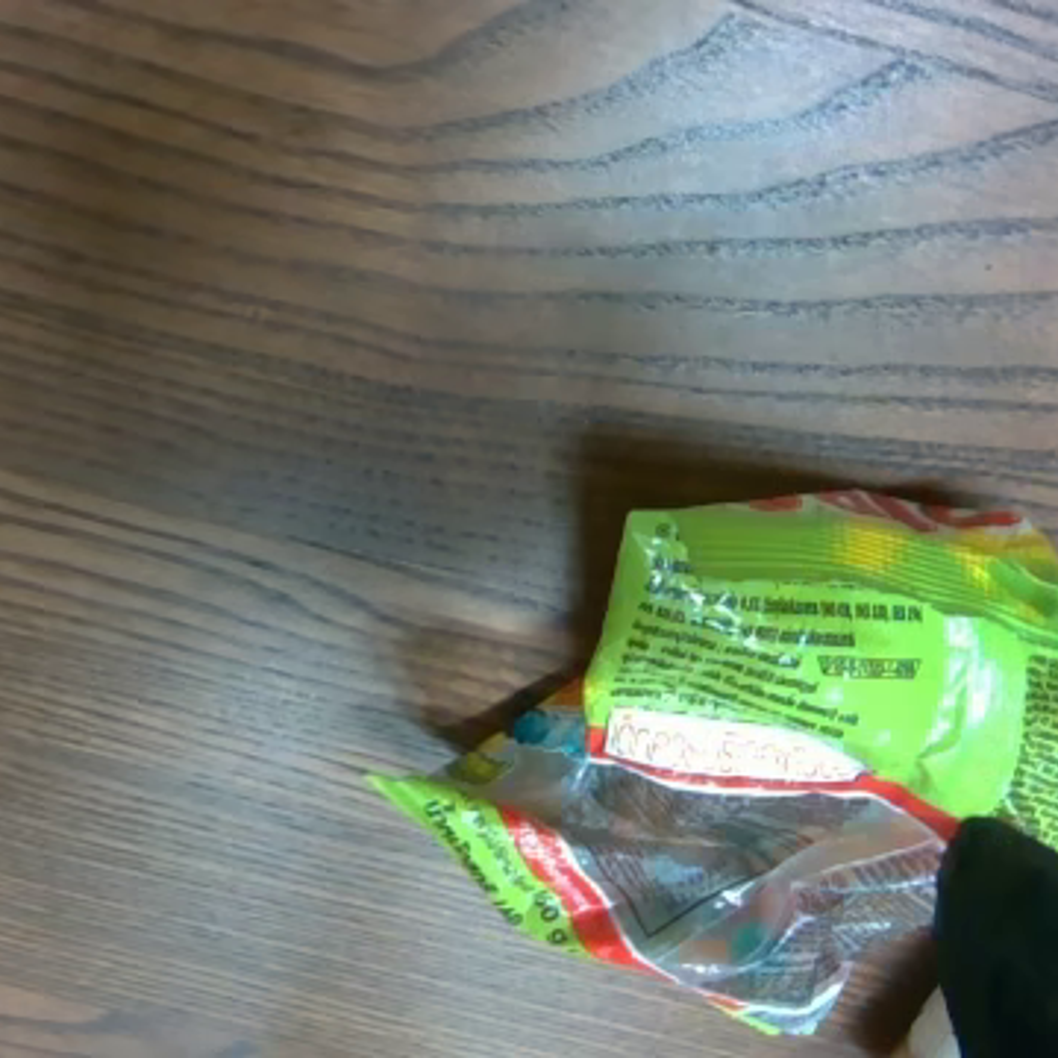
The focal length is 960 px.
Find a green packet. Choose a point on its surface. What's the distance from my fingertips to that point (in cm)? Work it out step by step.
Where the fingertips would meet: pixel (413, 870), depth ≈ 9.5 cm
Green packet: pixel (862, 686), depth ≈ 16.0 cm
Forward = object depth - fingertip depth = 16.0 - 9.5 = 6.5 cm
Right of the fingertips ≈ 7.5 cm
Down from the fingertips ≈ -0.8 cm
Straight-line distance = √(forward² + right² + down²) = √(6.5² + 7.5² + (-0.8)²) = 10.0 cm
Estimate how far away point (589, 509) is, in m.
0.208
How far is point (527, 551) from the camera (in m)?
0.212
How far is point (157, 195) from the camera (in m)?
0.188
